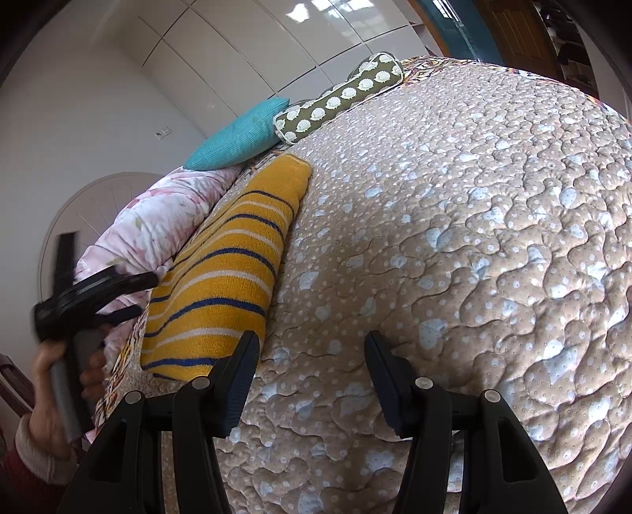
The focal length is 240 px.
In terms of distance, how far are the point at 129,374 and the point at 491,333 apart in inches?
20.70

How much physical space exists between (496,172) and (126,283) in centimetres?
33.7

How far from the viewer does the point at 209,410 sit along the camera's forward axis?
0.211ft

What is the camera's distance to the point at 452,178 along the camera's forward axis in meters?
0.154

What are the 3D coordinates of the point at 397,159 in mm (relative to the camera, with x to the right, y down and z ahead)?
(88, -117, 222)

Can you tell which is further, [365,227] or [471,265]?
[365,227]

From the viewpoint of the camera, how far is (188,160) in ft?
2.264

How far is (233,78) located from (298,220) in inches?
83.33

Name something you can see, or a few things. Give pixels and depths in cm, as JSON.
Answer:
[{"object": "tan quilt", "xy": [454, 237], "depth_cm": 12.3}, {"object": "green bolster", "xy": [344, 95], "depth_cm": 51.5}, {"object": "yellow sweater", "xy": [229, 265], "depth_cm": 17.2}, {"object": "teal pillow", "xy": [241, 135], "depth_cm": 66.3}]

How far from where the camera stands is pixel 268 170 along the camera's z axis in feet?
0.933

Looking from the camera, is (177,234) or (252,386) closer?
(252,386)

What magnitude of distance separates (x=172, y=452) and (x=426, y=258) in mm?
257

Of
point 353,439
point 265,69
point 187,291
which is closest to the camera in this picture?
point 353,439

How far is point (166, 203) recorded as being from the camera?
61.4 centimetres

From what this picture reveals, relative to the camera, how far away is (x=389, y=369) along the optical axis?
80mm

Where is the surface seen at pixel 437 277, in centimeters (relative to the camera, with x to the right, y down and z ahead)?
(6.6, 0.3, 11.6)

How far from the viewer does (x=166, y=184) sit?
0.646 metres

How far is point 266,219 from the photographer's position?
21.3 centimetres
